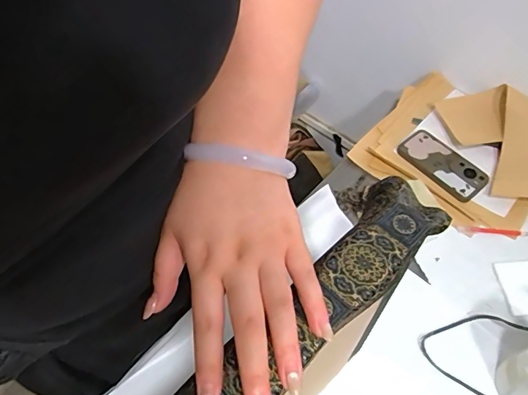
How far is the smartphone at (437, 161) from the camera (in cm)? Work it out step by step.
Edges: (407, 138), (478, 192)
True span across the view ≈ 16.4 cm
Span in pixels = sqrt((478 - 407)^2 + (192 - 138)^2) = 89 px
Focal length ≈ 430 px
Distance = focal length * true span / span in pixels = 430 * 16.4 / 89 = 79.2 cm
